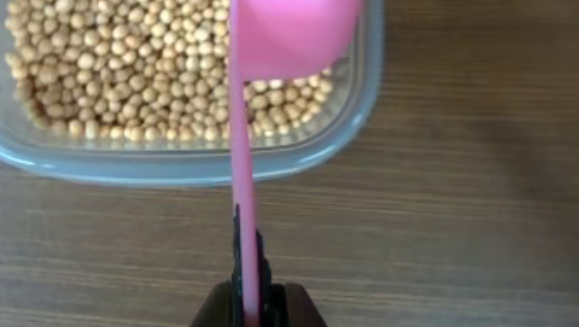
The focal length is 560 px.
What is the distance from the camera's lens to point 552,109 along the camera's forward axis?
0.955 feet

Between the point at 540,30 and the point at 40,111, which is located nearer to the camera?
the point at 40,111

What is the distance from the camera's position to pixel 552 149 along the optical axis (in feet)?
0.960

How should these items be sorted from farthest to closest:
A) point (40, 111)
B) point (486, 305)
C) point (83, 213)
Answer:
point (486, 305)
point (83, 213)
point (40, 111)

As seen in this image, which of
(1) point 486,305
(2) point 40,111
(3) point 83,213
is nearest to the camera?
(2) point 40,111

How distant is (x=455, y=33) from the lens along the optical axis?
0.928 ft

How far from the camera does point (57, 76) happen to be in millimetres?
232

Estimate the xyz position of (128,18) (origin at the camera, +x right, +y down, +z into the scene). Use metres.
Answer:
(-0.072, -0.065, 0.243)

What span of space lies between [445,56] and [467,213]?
0.080 meters

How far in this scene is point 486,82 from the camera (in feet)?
0.940

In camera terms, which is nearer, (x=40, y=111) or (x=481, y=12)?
(x=40, y=111)

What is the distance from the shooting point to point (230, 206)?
0.914 ft

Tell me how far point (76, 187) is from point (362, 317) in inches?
6.09

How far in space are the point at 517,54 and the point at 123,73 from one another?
19.5cm

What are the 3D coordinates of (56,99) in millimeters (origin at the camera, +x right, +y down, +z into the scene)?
(-98, -27, 230)

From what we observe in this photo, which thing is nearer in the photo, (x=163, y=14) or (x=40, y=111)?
(x=40, y=111)

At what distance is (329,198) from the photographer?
0.284m

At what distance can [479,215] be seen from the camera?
292 millimetres

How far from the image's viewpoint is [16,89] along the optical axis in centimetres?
21.7

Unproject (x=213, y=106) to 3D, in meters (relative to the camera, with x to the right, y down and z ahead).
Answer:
(-0.033, -0.025, 0.241)

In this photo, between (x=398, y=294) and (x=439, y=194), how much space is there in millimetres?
54

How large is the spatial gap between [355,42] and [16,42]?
0.138 metres

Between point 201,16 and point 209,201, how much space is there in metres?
0.090
